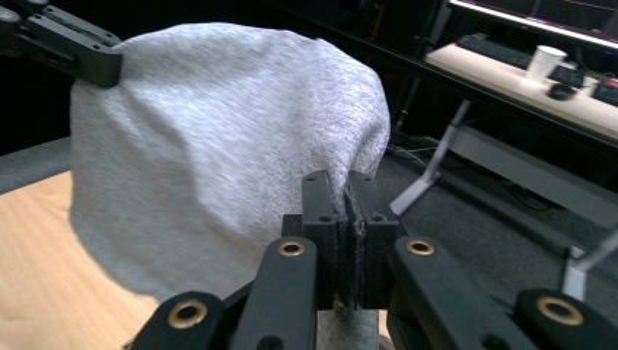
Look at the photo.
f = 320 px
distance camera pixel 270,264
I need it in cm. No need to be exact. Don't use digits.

six centimetres

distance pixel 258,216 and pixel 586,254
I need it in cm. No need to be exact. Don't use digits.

one hundred seventy-three centimetres

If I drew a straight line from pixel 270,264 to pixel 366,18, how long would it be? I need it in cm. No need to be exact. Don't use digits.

one hundred ninety-two centimetres

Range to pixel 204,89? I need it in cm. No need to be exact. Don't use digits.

eighteen centimetres

